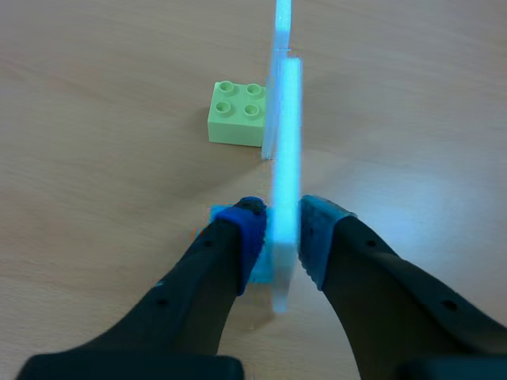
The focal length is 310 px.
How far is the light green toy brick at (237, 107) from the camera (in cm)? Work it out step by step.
Real size ≈ 3.5 cm
Opposite edges: (233, 143), (240, 84)
Size in the image = √((240 - 233)² + (143 - 84)²) = 59 px
Depth = focal length × real size / size in the image = 310 × 3.5 / 59 = 18.4 cm
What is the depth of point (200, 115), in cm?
19.1
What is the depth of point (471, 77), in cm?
23.2
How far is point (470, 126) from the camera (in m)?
0.21
